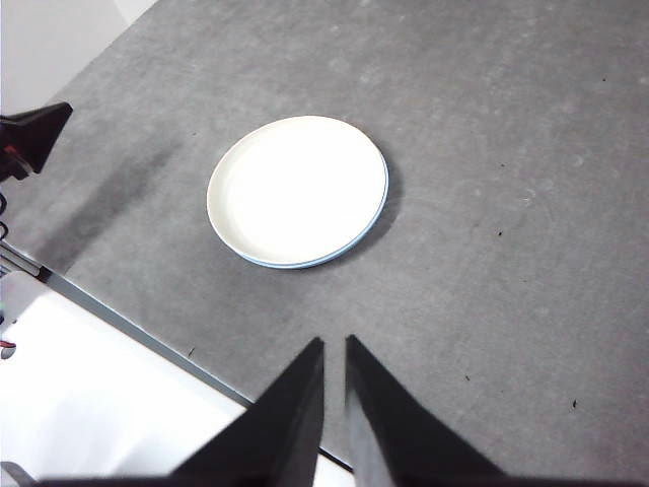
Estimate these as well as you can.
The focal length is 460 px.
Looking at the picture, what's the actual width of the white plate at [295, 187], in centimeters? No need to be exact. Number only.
20
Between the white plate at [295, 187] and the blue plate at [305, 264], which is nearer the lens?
blue plate
